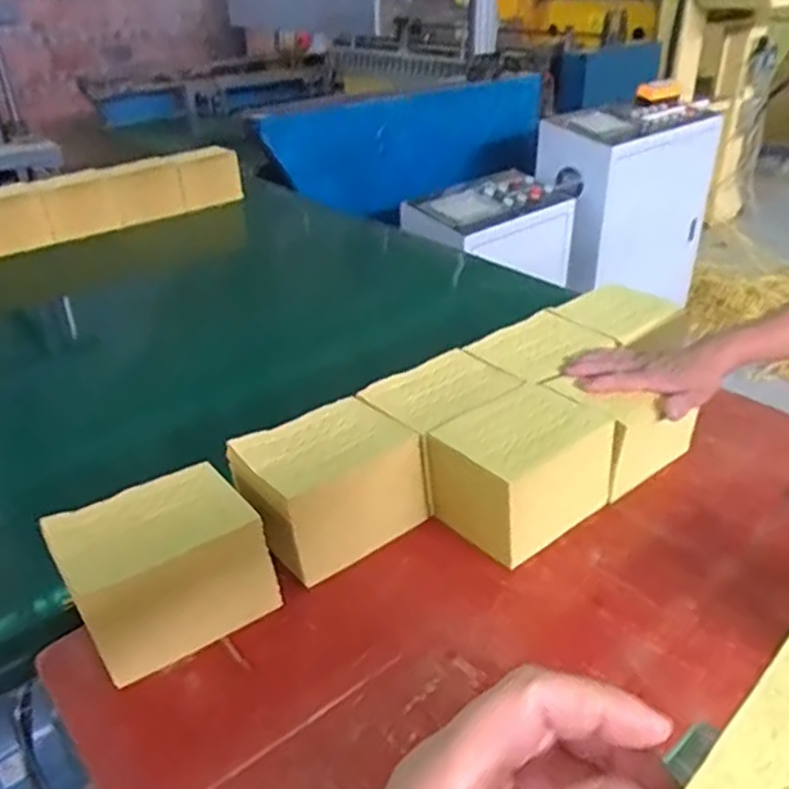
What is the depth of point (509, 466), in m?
0.74
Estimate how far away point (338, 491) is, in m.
0.70
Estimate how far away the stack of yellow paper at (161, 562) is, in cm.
67.0
